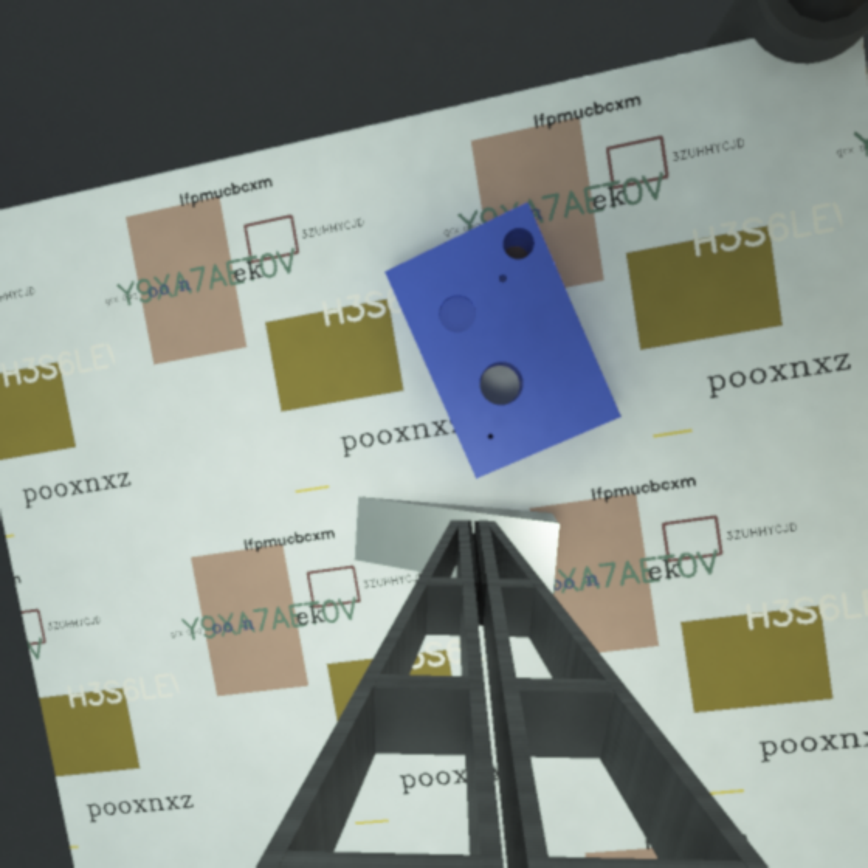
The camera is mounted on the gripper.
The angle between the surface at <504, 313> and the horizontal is 0°.
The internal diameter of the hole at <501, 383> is 3 centimetres.
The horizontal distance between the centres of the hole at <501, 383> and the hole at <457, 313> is 6 centimetres.
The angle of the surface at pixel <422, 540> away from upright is 77°.
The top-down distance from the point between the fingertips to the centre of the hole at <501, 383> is 5 centimetres.
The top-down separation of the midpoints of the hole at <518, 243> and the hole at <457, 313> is 6 centimetres.
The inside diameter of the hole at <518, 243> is 2 centimetres.
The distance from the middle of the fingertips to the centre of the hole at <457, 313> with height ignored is 9 centimetres.
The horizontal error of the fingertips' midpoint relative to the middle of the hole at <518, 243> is 14 centimetres.
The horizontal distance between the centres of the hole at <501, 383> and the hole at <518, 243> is 9 centimetres.
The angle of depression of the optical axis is 83°.
